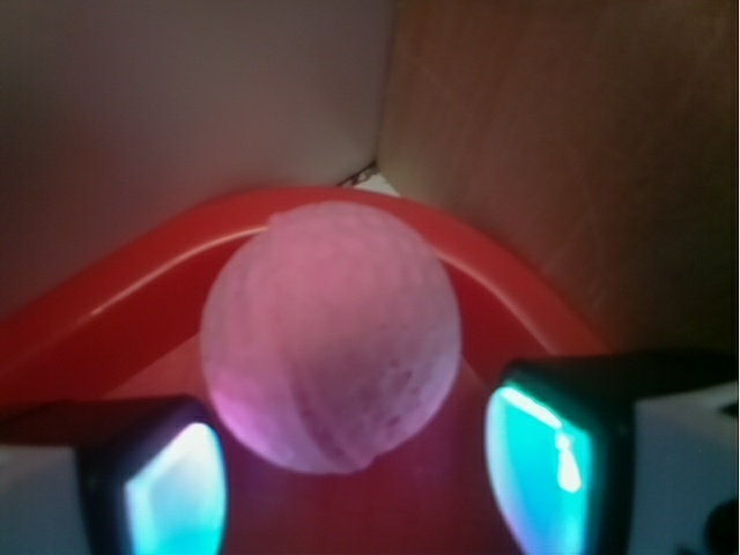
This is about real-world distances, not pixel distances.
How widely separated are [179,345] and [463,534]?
66mm

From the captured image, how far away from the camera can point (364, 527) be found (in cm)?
6.7

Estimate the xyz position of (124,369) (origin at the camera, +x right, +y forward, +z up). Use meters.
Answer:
(-0.045, 0.073, -0.017)

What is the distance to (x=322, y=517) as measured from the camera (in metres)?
0.068

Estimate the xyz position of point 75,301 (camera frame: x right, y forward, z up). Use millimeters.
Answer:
(-47, 63, -3)

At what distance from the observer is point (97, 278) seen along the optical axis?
0.065 m

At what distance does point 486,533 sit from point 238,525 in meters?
0.045

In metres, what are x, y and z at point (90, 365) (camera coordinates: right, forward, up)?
(-0.048, 0.068, -0.015)

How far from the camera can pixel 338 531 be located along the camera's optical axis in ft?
0.220

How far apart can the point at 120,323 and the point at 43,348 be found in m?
0.013

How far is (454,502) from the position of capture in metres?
0.069

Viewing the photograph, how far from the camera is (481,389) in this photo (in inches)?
3.03

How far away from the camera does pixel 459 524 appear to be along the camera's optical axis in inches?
2.66

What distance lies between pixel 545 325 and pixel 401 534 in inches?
1.78

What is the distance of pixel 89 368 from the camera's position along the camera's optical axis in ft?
0.222

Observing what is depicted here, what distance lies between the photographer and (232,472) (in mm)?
70
